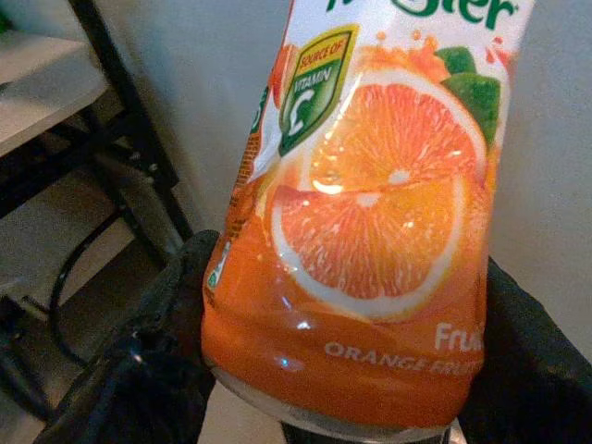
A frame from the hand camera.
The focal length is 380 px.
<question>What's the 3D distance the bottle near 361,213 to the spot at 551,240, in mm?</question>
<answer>338</answer>
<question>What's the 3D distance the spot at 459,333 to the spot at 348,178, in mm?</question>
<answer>31</answer>
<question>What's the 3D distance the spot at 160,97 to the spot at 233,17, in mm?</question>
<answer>208</answer>
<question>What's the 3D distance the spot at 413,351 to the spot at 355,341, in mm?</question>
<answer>9</answer>
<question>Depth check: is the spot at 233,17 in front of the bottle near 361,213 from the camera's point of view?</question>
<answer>no</answer>
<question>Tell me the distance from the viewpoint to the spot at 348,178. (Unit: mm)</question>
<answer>60</answer>
